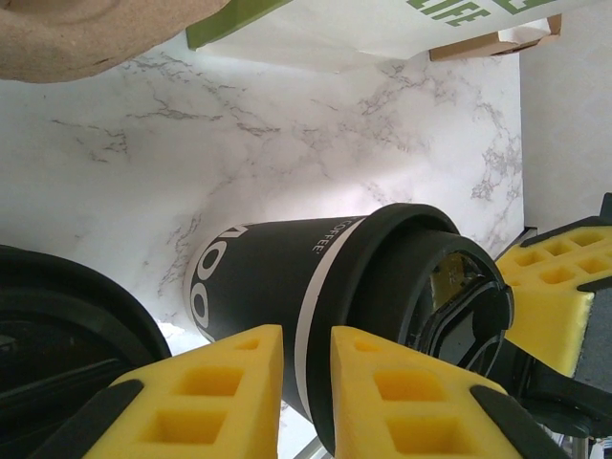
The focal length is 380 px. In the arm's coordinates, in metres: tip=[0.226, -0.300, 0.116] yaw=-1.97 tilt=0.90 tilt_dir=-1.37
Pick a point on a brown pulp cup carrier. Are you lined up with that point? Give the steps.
Brown pulp cup carrier: pixel (54, 40)
Going straight down, the gripper lands at: (141, 282)
Gap right in the picture ≈ -0.047 m
Gap up in the picture ≈ 0.071 m
Picture right, in the arm's axes = (cos(yaw), sin(yaw)) = (cos(-1.97), sin(-1.97)) = (-0.389, -0.921)
Picture up, in the arm's axes = (-sin(yaw), cos(yaw)) = (0.921, -0.389)
Move = gap right × picture right + gap up × picture up = -0.047 × (-0.389, -0.921) + 0.071 × (0.921, -0.389) = (0.084, 0.016) m
New position = tip + move = (0.226, -0.300) + (0.084, 0.016) = (0.310, -0.284) m
Length of the move = √(0.084² + 0.016²) = 0.086 m
Lined up (within 0.02 m)? 0.086 ≥ 0.02, so no
